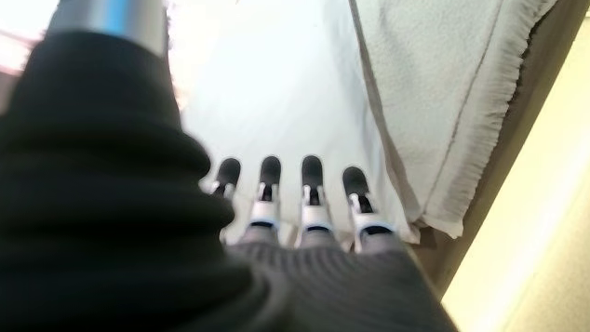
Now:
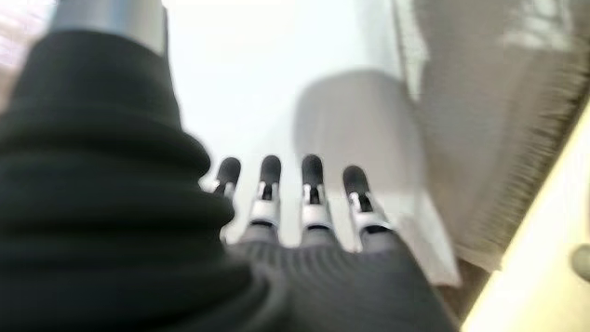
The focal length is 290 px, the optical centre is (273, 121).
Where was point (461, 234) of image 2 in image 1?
[425, 206]
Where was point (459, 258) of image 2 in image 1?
[427, 224]
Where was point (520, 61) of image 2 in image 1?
[463, 77]
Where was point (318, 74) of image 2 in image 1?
[313, 99]
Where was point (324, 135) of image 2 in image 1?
[318, 141]
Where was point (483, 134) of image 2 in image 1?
[436, 132]
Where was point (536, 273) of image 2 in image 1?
[510, 239]
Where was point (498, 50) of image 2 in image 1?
[445, 70]
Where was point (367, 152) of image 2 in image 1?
[346, 151]
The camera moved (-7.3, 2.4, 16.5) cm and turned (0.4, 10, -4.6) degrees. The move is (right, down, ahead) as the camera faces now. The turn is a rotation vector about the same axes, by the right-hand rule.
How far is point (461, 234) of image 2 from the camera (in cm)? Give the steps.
Match in image 1: (425, 206)
Lens distortion: small
Corrected for the turn = (425, 206) rotated by (-0.4, -10, 4.6) degrees = (359, 211)
Shift in x = 359 - 461 = -102 px
Pixels from centre = 359 - 273 = 86 px
Depth = (focal length * move right - pixels from centre * move ahead) / shift = (290 * (-7.3) - 86 * 16.5) / (-102) = (-2117 - 1419) / (-102) = -3536 / (-102) = 34.7 cm
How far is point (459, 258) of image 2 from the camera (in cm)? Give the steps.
Match in image 1: (427, 224)
Lens distortion: small
Corrected for the turn = (427, 224) rotated by (-0.4, -10, 4.6) degrees = (359, 228)
Shift in x = 359 - 459 = -100 px
Pixels from centre = 359 - 273 = 86 px
Depth = (focal length * move right - pixels from centre * move ahead) / shift = (290 * (-7.3) - 86 * 16.5) / (-100) = (-2117 - 1419) / (-100) = -3536 / (-100) = 35.4 cm
